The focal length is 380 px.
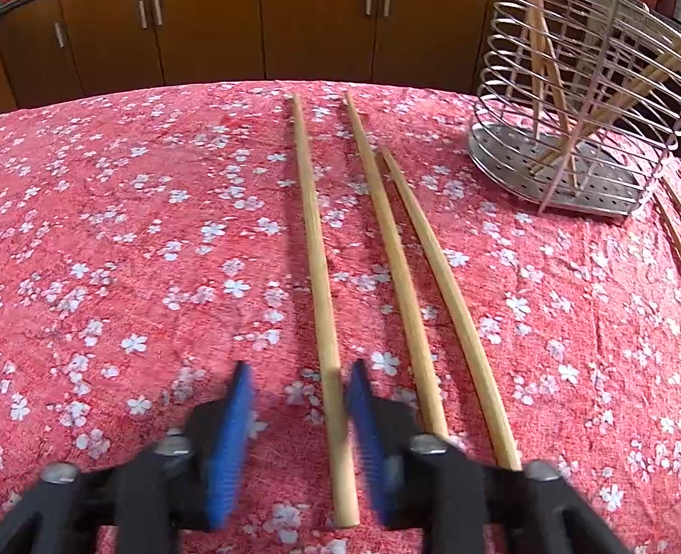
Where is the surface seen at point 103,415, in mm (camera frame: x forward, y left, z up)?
(110, 82, -49)

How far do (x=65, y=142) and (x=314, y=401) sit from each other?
26.0 centimetres

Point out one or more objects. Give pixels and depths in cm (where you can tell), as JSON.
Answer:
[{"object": "red flowered tablecloth", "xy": [53, 277], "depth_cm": 14.5}, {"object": "wire holder", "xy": [584, 120]}]

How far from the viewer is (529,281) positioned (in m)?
0.164

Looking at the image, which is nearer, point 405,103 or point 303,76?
point 405,103

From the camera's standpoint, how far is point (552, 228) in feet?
0.625

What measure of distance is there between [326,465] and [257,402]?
31mm

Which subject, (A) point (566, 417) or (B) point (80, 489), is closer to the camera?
(B) point (80, 489)

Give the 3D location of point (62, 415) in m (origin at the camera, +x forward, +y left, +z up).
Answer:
(0.106, 0.100, -0.051)

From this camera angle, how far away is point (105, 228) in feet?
0.549

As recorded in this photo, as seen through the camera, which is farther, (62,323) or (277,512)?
(62,323)

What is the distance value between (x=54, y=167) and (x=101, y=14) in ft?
4.136

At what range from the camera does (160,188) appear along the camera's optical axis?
0.189 meters

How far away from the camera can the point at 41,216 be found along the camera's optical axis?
0.561ft

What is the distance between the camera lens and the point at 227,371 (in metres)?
0.127

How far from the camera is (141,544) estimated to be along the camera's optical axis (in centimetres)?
4.5

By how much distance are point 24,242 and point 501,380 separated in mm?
242

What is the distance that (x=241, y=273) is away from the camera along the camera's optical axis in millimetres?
156
